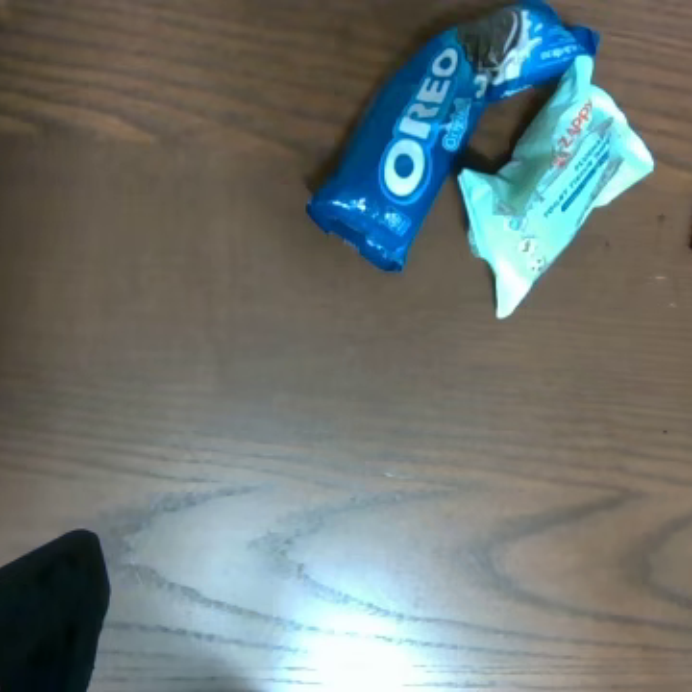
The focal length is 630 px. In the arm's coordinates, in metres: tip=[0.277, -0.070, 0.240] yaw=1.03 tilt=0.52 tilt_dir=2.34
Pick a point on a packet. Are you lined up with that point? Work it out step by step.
Packet: pixel (508, 50)
Going straight down, the gripper lands at: (331, 426)
Offset right in the image ≈ 0.084 m
Offset up in the image ≈ 0.193 m
Image right, in the arm's axes = (cos(yaw), sin(yaw)) = (cos(1.03), sin(1.03)) = (0.515, 0.857)
Image up, in the arm's axes = (-sin(yaw), cos(yaw)) = (-0.857, 0.515)
Move = offset right × image right + offset up × image up = 0.084 × (0.515, 0.857) + 0.193 × (-0.857, 0.515) = (-0.122, 0.171) m
Goal = tip + move = (0.277, -0.070) + (-0.122, 0.171) = (0.155, 0.101) m
Distance to move = √((-0.122)² + 0.171²) = 0.210 m
Lined up (within 0.02 m)? 0.210 ≥ 0.02, so no
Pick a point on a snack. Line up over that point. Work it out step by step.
Snack: pixel (581, 156)
Going straight down, the gripper lands at: (331, 426)
Offset right in the image ≈ 0.120 m
Offset up in the image ≈ 0.140 m
Image right, in the arm's axes = (cos(yaw), sin(yaw)) = (cos(1.03), sin(1.03)) = (0.515, 0.857)
Image up, in the arm's axes = (-sin(yaw), cos(yaw)) = (-0.857, 0.515)
Move = offset right × image right + offset up × image up = 0.120 × (0.515, 0.857) + 0.140 × (-0.857, 0.515) = (-0.058, 0.175) m
Goal = tip + move = (0.277, -0.070) + (-0.058, 0.175) = (0.219, 0.105) m
Distance to move = √((-0.058)² + 0.175²) = 0.184 m
Lined up already (within 0.02 m)? 0.184 ≥ 0.02, so no
